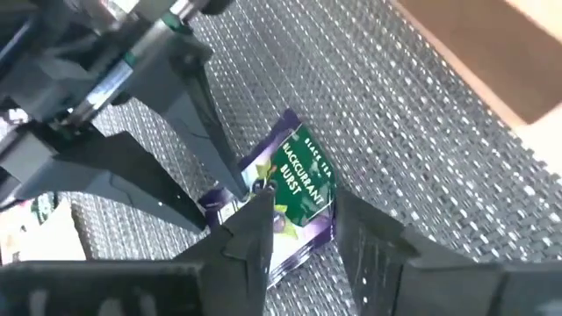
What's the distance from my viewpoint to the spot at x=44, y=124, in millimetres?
Approximately 124mm.
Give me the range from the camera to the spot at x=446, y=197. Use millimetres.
The spot at x=446, y=197 sits about 95mm away.
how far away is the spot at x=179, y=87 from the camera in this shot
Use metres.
0.119m, roughly.
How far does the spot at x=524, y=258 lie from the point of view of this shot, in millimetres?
Depth: 82mm.
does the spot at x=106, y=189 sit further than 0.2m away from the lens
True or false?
False
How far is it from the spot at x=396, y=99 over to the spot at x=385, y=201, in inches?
About 1.6in, straight-line.
